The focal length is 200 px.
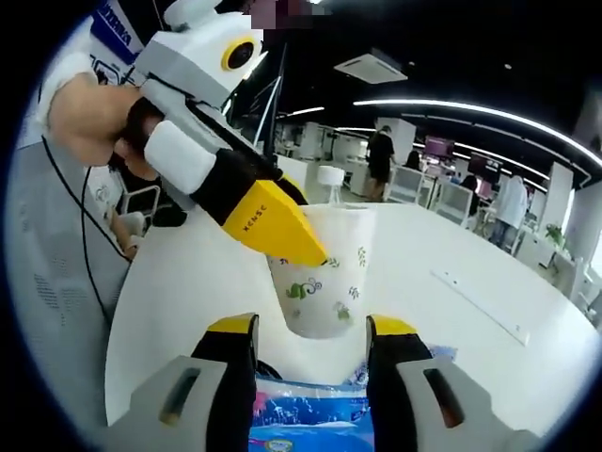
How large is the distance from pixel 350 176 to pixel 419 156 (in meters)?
2.073

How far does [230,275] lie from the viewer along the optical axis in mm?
292

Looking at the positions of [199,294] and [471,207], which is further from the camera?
[471,207]

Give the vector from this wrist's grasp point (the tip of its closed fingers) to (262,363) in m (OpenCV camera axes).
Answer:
(-0.057, 0.078, 0.037)

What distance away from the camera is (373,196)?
352.1 cm

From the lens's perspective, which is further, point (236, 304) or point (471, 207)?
point (471, 207)

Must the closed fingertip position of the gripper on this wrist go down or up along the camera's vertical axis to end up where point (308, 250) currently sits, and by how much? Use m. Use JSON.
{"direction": "up", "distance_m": 0.047}

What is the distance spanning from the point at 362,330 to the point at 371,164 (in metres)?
3.648

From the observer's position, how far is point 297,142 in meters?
5.049

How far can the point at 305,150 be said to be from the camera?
5.061 meters

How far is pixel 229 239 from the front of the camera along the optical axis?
39.4 cm

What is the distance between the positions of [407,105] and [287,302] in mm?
5514

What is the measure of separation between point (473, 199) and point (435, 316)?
2460mm

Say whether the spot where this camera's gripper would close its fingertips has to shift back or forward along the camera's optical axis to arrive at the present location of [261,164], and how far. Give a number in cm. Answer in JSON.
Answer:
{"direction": "forward", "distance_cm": 1.9}

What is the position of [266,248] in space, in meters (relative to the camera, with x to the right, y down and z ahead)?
(-0.016, 0.006, 0.075)

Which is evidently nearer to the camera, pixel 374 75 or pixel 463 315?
pixel 463 315

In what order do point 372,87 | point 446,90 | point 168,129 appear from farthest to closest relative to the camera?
point 372,87
point 446,90
point 168,129

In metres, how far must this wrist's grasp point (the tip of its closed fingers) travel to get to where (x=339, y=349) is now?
0.107

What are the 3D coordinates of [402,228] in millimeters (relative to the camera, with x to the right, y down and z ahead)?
(302, -9, 597)

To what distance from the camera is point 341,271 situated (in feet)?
0.326

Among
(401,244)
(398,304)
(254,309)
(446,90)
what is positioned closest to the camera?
(254,309)

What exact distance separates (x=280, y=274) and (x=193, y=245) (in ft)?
1.062

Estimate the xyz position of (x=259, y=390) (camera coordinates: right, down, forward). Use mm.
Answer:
(-39, 125, 116)

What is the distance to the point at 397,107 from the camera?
4.095 meters

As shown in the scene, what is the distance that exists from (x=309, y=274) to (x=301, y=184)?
6.842ft

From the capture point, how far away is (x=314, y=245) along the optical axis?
8.1 cm

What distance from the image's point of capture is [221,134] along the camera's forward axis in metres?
0.124
